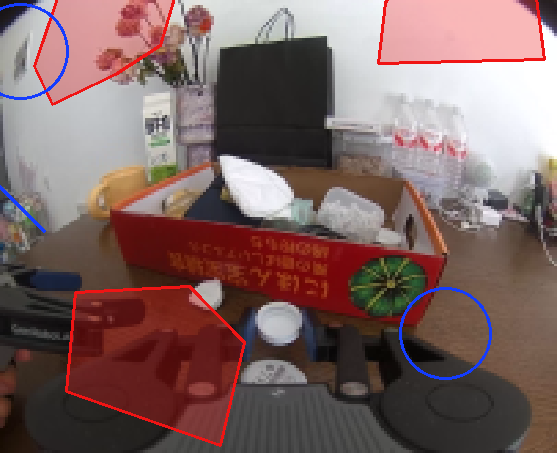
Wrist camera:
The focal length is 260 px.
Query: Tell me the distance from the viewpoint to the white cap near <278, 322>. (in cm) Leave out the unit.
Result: 13.0
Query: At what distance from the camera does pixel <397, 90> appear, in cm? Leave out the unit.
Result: 46.5
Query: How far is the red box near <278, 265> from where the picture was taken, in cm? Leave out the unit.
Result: 20.3
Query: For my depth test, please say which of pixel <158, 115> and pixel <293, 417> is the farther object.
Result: pixel <158, 115>
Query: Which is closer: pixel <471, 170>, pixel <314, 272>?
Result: pixel <314, 272>
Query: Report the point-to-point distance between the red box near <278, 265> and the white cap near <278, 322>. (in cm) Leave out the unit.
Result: 7.7
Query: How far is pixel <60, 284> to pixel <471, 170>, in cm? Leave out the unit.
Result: 72.5
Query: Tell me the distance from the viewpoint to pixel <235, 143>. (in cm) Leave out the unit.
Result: 54.2
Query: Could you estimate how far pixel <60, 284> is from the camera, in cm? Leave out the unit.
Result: 17.7
